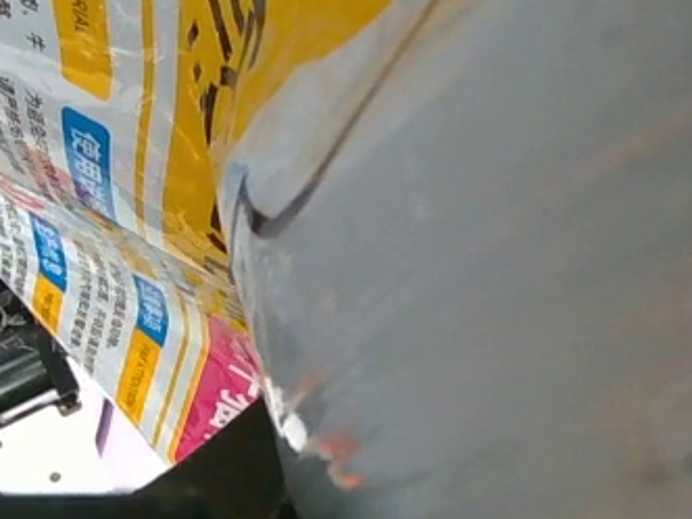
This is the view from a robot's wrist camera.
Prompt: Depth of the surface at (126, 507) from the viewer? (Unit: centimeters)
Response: roughly 3.4 centimeters

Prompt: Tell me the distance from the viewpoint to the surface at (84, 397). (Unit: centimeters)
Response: roughly 45.0 centimeters

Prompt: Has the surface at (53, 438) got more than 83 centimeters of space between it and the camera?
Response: no

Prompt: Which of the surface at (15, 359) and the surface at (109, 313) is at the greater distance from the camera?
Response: the surface at (15, 359)

